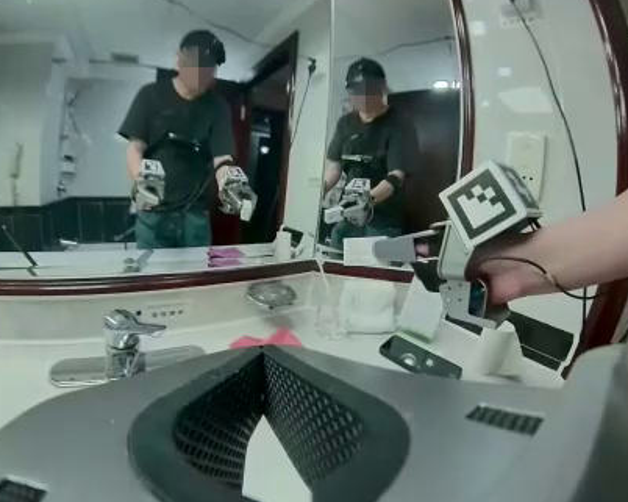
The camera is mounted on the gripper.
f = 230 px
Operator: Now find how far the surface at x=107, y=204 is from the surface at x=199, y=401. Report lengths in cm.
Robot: That's roughly 251.9 cm.
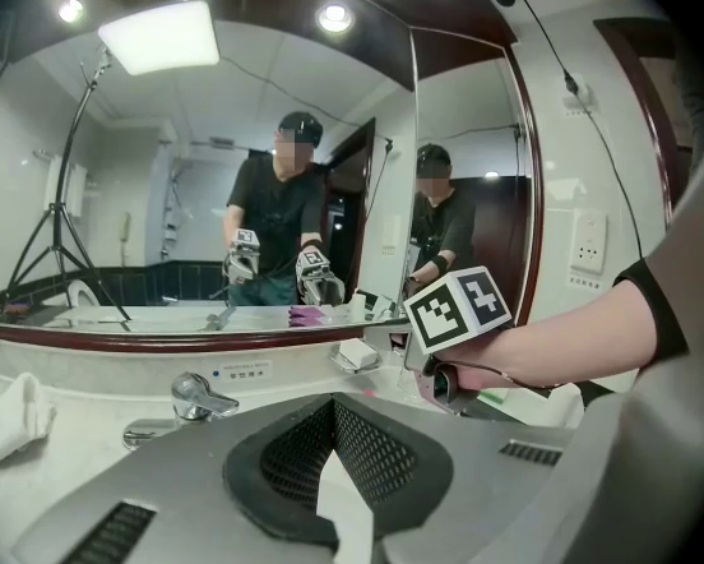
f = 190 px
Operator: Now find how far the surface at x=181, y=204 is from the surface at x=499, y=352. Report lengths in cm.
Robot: That's roughly 248.1 cm.
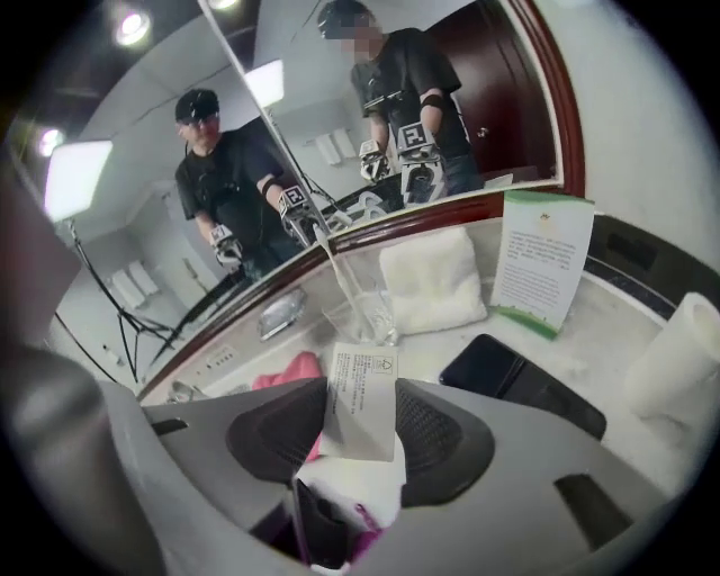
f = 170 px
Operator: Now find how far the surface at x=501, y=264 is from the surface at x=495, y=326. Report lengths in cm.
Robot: That's roughly 7.6 cm.
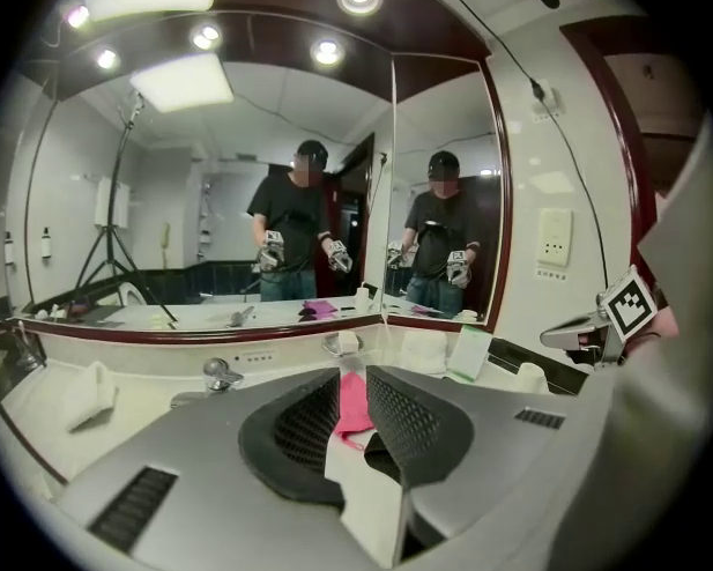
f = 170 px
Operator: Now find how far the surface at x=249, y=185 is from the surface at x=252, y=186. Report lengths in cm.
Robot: That's roughly 4.6 cm.
